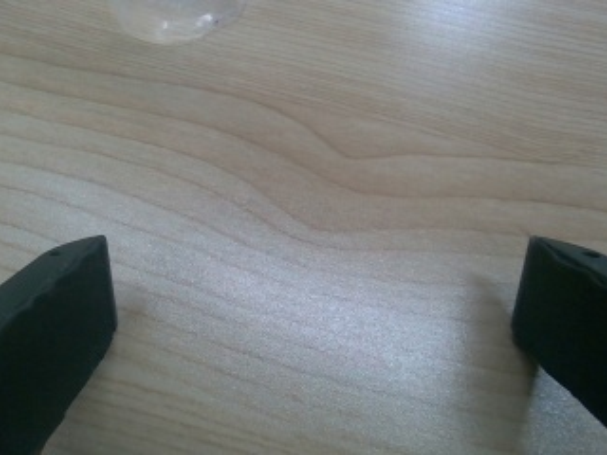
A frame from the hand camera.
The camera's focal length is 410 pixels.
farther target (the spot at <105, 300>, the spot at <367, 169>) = the spot at <367, 169>
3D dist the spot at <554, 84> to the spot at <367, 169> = 7.2 cm
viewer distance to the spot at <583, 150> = 12.7 cm
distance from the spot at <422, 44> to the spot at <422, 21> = 1.2 cm
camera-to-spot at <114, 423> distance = 8.6 cm
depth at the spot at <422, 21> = 14.8 cm
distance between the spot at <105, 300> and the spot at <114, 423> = 3.0 cm
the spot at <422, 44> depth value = 14.3 cm
